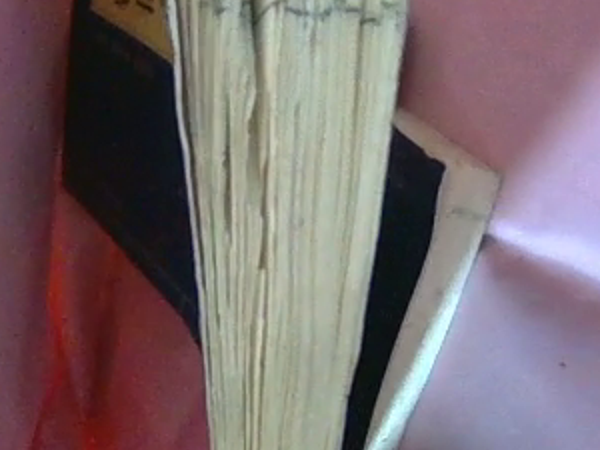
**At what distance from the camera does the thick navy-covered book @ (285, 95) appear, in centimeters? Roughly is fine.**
7 centimeters.

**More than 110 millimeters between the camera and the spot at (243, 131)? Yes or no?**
No.

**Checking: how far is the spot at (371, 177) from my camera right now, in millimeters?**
68 millimeters.

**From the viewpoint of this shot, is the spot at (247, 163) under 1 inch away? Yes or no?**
No.

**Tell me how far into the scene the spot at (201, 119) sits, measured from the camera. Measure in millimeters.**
66 millimeters.

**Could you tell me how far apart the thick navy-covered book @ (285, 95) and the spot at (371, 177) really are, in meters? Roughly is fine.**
0.01 meters.

